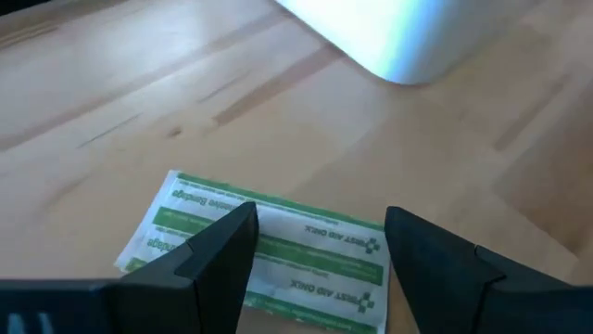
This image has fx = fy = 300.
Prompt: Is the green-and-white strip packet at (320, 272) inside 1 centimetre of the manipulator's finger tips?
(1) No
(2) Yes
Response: 1

